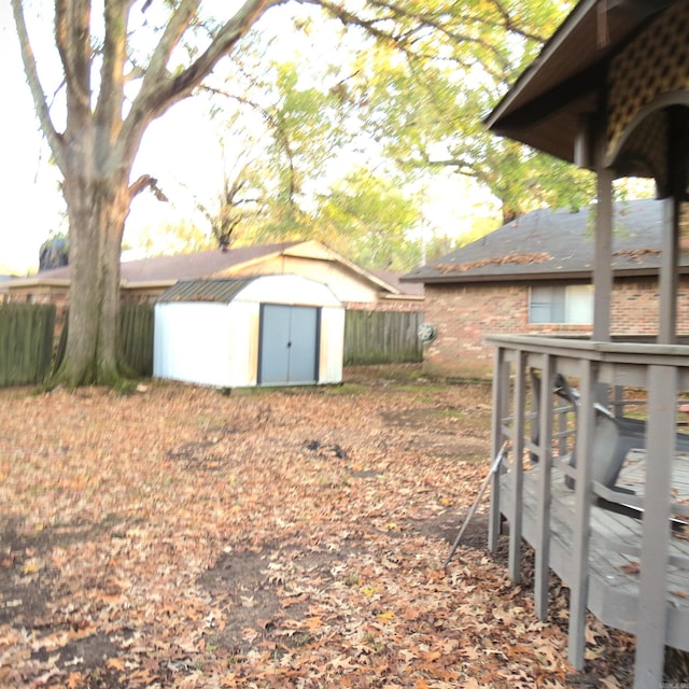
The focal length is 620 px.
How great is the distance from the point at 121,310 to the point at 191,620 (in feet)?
46.4

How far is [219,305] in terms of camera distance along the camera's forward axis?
1404 centimetres

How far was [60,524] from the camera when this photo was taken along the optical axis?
5316 millimetres

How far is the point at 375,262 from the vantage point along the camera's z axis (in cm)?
5312

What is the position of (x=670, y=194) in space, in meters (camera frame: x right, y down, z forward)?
(2.64, -1.22, 5.05)

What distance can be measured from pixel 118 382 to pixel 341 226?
425 inches

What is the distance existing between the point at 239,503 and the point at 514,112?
4.22 meters

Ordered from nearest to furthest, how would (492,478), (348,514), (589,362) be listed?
(589,362), (492,478), (348,514)

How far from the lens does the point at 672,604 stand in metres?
2.64

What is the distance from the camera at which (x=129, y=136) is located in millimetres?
13133

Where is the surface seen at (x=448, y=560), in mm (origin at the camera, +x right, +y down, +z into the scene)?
(751, 1560, 4492)

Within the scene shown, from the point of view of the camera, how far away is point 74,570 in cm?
438

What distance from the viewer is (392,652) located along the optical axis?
3.30 meters

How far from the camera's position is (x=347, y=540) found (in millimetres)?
4988

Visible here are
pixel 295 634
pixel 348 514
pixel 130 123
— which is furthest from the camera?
pixel 130 123

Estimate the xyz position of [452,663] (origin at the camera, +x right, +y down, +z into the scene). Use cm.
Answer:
(55, 163, 318)

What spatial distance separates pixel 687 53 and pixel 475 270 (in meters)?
12.9

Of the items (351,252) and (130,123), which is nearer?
(130,123)

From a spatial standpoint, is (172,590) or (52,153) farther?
(52,153)

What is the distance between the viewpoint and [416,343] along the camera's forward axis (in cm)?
2439

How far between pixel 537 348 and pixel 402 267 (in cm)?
5526

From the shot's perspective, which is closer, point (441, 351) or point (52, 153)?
point (52, 153)

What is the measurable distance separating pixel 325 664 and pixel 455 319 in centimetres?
1452
